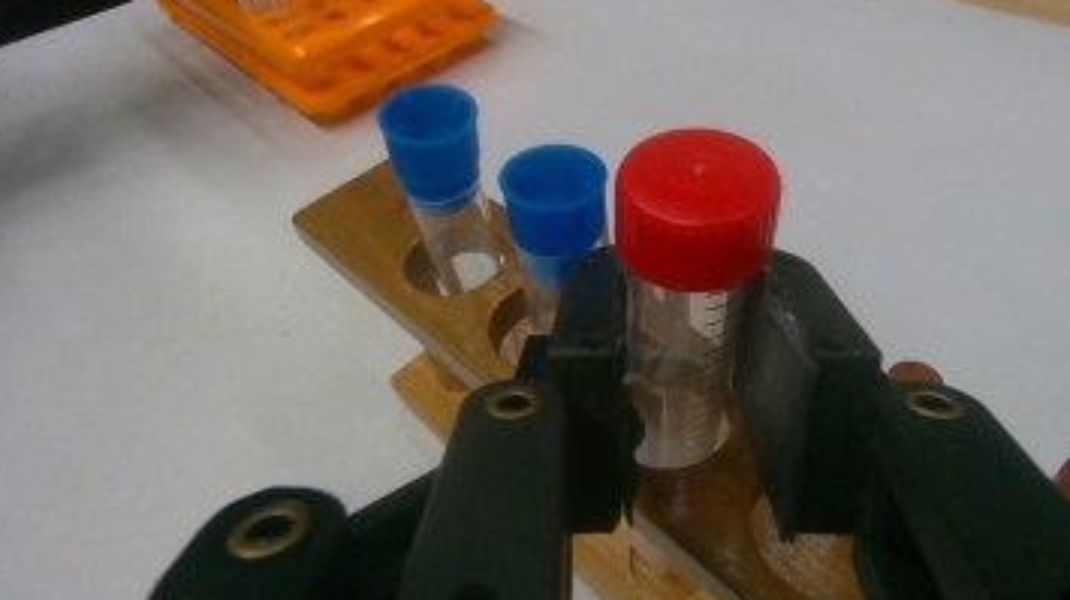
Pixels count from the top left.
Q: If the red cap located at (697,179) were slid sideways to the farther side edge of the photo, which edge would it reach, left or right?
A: Left.
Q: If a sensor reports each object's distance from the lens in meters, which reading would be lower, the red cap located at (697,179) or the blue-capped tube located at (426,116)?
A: The red cap.
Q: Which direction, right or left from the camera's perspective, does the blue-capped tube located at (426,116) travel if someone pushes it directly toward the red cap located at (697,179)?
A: Right.
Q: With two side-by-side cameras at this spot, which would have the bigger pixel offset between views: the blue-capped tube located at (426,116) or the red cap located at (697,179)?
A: The red cap.
